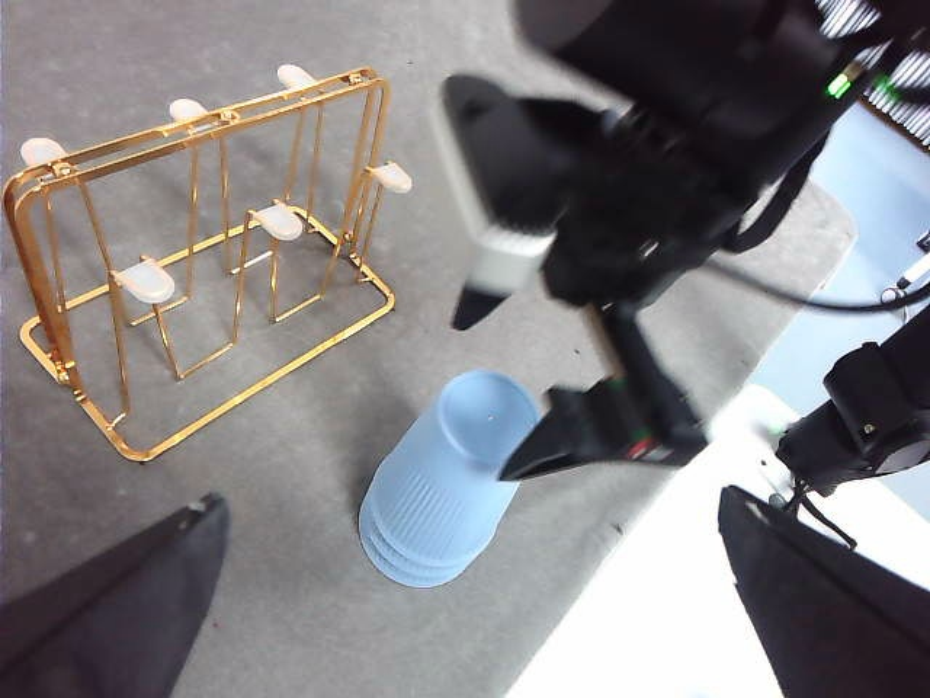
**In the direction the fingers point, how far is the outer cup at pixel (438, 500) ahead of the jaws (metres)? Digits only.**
0.19

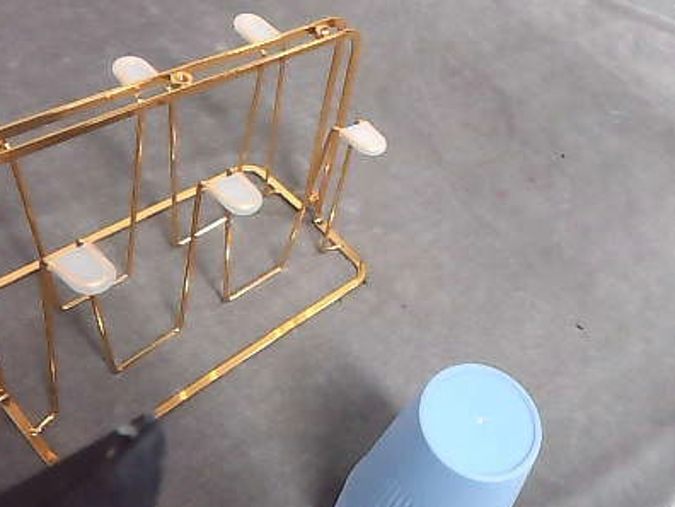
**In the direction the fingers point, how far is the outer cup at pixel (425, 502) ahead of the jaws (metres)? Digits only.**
0.18

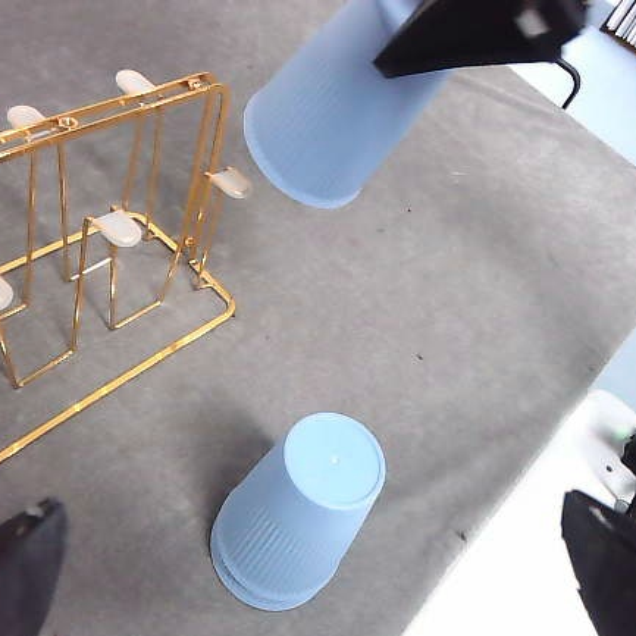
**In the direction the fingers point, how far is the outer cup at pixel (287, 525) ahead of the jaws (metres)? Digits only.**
0.19

